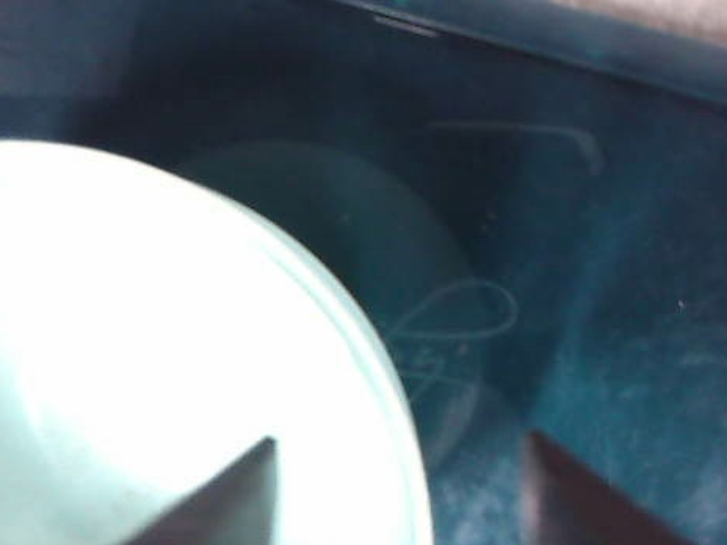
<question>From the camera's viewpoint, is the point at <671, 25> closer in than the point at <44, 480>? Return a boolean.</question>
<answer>true</answer>
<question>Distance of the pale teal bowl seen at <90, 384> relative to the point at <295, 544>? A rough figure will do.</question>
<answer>approx. 0.06m</answer>
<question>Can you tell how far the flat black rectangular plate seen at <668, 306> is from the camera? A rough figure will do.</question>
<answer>approx. 0.14m</answer>
